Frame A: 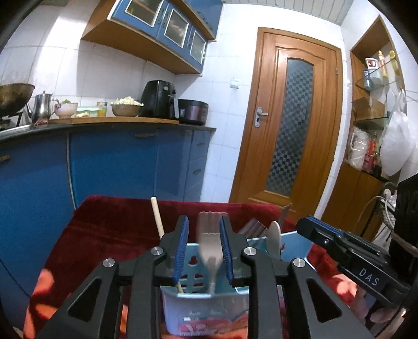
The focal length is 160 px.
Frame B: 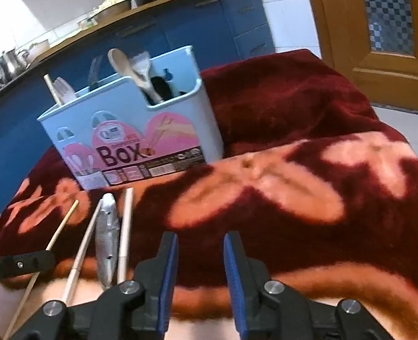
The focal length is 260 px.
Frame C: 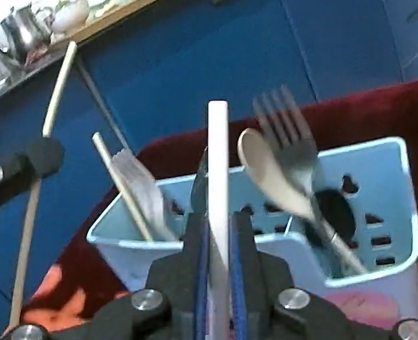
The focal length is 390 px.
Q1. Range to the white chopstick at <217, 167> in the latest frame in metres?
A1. 0.124 m.

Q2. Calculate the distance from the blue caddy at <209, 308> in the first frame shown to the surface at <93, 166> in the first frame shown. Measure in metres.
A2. 0.546 m.

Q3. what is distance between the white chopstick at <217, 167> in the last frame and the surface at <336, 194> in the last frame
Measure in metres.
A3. 0.113 m.

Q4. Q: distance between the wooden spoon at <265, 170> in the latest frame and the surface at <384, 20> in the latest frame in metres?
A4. 1.058 m.

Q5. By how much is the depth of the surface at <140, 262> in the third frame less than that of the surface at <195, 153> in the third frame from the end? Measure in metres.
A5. 1.019 m.

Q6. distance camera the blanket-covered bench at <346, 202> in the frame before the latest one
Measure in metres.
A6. 0.164 m.

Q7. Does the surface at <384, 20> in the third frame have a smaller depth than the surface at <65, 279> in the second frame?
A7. No.

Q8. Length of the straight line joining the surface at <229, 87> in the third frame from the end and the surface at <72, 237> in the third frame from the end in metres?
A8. 1.491 m.

